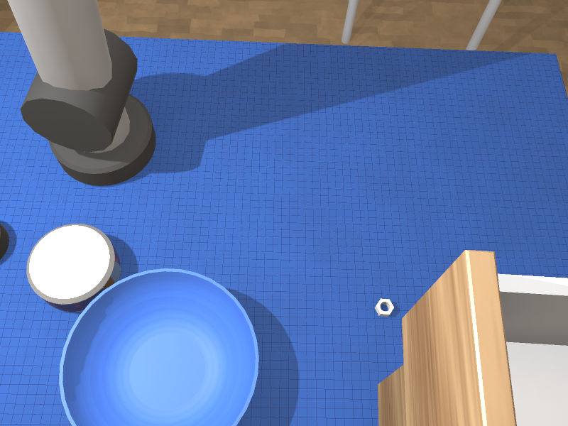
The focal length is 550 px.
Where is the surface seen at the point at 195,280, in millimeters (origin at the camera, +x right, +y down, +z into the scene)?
(-85, 65, 529)

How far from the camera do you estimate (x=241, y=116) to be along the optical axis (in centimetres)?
66.6

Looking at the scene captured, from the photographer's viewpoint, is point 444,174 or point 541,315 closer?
point 541,315

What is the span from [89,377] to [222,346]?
124mm

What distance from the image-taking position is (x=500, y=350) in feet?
0.664

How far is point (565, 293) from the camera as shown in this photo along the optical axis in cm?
23.5

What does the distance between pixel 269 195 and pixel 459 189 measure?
0.721 feet

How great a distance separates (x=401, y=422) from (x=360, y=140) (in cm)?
33.9

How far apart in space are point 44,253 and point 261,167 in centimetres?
24.9

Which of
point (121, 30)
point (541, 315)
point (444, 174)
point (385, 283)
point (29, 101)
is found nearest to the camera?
point (541, 315)

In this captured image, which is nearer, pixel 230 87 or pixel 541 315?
pixel 541 315

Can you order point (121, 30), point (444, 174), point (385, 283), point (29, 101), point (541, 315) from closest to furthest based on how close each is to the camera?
1. point (541, 315)
2. point (29, 101)
3. point (385, 283)
4. point (444, 174)
5. point (121, 30)

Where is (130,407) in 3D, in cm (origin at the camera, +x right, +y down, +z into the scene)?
(-14.3, 18.2, 51.1)

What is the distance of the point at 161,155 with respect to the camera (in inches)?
25.06

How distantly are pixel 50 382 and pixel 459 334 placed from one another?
436 mm

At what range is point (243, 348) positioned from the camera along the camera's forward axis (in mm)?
515

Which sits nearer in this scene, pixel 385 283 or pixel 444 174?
pixel 385 283

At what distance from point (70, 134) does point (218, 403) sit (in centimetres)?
29.6

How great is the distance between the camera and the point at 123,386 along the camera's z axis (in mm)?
519

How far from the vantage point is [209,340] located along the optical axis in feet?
1.774

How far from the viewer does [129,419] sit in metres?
0.502

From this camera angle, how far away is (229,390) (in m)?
0.510

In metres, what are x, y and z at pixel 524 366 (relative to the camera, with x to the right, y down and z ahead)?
(0.134, 0.086, 0.307)
